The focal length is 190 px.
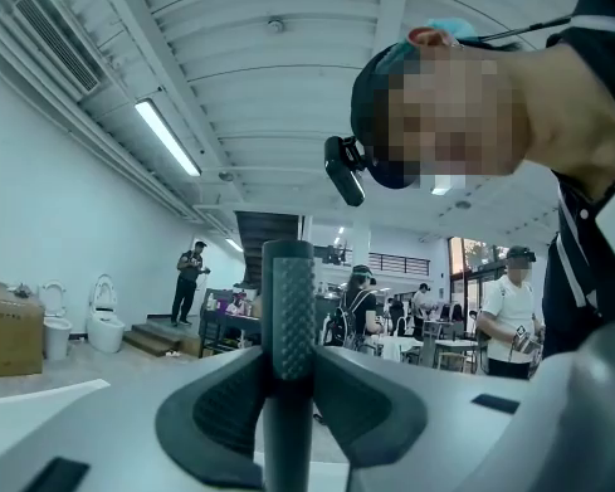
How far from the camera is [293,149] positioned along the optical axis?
209.0 cm

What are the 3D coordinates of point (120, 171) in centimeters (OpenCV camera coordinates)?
(-259.6, -111.2, 183.8)

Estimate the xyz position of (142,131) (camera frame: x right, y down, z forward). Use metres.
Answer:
(-2.020, -1.504, 1.670)

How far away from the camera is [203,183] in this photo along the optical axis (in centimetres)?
284.0

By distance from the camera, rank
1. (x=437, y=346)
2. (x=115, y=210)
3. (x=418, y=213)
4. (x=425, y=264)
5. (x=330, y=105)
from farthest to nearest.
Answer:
1. (x=425, y=264)
2. (x=418, y=213)
3. (x=437, y=346)
4. (x=115, y=210)
5. (x=330, y=105)

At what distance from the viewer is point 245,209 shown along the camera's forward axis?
3.135m

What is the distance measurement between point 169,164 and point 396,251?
298.63 inches

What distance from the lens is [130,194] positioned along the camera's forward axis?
217.4cm

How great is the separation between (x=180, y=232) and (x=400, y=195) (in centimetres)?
425.3

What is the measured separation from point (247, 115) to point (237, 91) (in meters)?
0.280

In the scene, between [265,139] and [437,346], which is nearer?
[265,139]

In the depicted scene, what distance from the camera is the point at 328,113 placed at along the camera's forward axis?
1607 millimetres

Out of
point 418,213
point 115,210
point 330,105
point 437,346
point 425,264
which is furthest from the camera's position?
point 425,264

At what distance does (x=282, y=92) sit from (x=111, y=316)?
132.69 inches

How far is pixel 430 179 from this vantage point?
2232 millimetres

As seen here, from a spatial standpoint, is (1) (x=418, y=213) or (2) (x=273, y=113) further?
(1) (x=418, y=213)

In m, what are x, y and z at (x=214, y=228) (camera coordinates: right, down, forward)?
(-2.403, -0.482, 4.544)

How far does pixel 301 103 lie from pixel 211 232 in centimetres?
420.3

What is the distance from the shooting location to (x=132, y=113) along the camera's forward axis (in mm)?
1393

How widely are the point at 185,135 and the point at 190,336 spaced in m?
2.918

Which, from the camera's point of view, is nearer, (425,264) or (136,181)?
(136,181)

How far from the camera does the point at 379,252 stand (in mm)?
7248

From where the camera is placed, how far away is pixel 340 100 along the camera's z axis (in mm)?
1454
